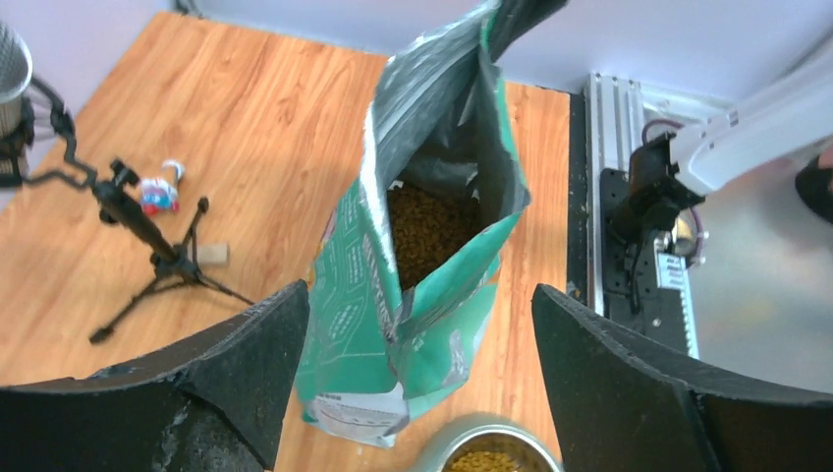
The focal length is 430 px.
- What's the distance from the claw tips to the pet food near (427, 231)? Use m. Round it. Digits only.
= 0.20
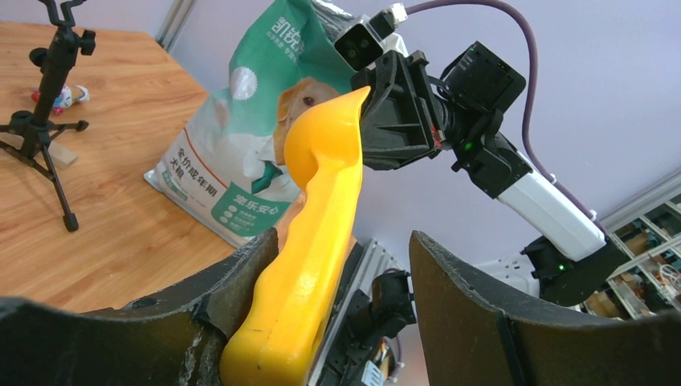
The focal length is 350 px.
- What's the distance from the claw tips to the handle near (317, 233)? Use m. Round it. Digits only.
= 0.03
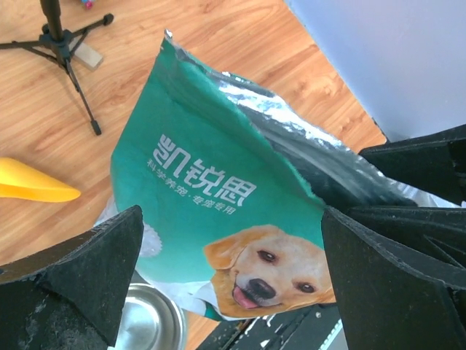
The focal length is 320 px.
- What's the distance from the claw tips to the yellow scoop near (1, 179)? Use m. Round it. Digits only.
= 0.33
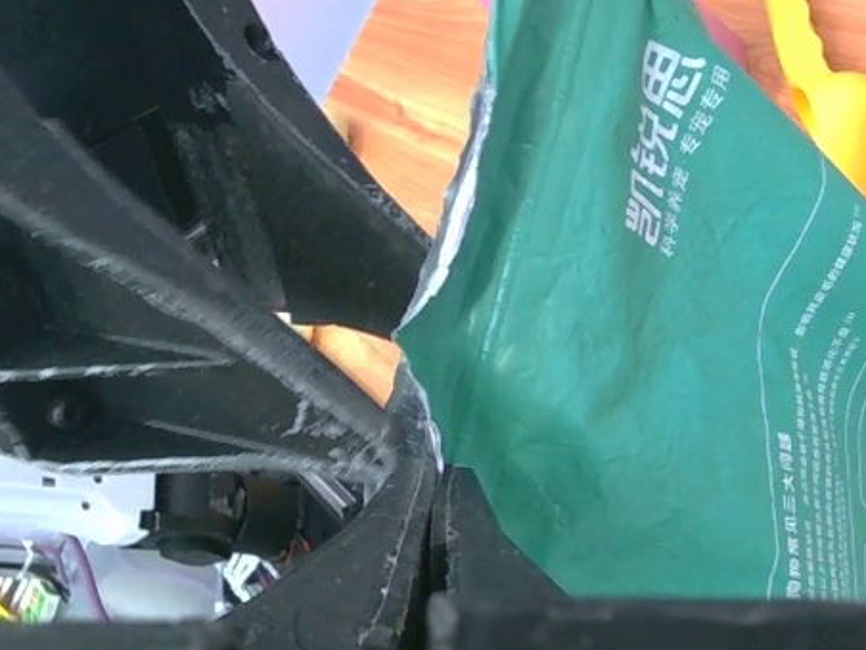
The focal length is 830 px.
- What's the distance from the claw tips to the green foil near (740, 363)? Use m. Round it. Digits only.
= 0.07
